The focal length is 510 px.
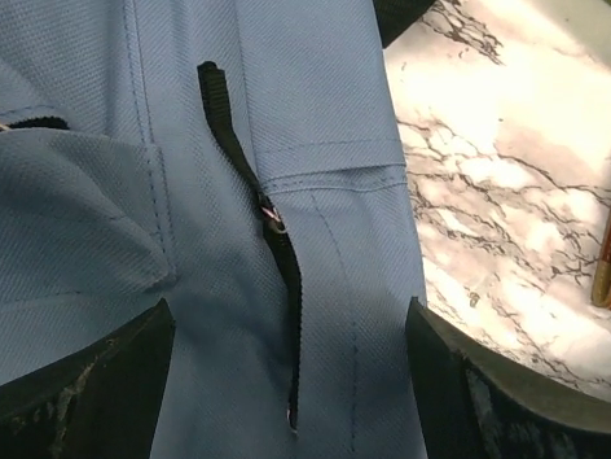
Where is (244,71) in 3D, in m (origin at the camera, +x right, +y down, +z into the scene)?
(-0.020, -0.051, 0.167)

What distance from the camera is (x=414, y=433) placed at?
15.0 cm

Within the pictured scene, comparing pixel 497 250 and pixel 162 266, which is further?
pixel 497 250

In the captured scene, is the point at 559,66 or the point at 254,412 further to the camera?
the point at 559,66

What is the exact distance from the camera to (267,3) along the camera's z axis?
0.174 meters

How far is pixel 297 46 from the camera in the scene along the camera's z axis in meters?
0.172

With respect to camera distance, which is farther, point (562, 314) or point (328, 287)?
point (562, 314)

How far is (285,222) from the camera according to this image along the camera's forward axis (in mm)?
155

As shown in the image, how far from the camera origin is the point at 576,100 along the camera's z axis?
0.254 metres

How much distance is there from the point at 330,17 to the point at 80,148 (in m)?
0.096

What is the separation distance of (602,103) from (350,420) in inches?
8.26

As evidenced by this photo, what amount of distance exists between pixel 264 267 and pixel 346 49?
7.9 cm

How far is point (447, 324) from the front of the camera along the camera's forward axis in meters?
0.123

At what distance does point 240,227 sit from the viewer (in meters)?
0.156

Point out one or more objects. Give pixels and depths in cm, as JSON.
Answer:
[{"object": "black pull strap", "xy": [228, 132], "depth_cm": 15.7}]

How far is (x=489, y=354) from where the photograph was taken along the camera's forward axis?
0.103m

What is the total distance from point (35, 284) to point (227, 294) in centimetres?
5.6

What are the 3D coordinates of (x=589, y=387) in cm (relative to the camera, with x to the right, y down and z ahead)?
(13.8, 7.6, 24.1)
